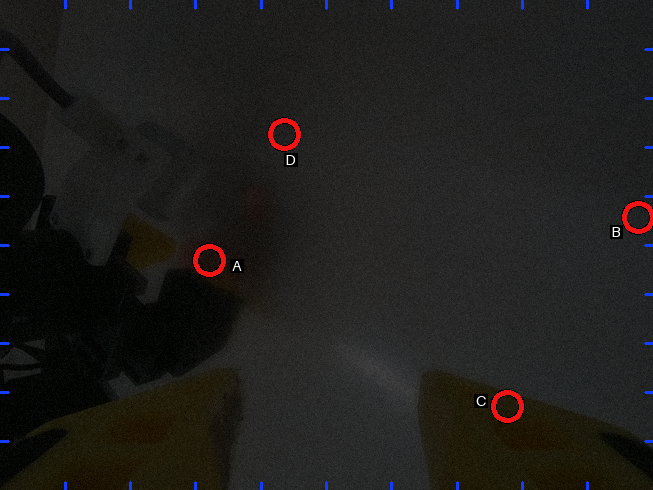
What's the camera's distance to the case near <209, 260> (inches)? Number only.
11.5
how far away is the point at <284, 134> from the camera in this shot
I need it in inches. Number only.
10.7
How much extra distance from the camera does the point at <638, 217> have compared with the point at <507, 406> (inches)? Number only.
3.3
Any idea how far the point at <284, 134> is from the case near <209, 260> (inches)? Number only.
4.1
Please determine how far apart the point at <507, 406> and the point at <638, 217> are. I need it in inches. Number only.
5.1
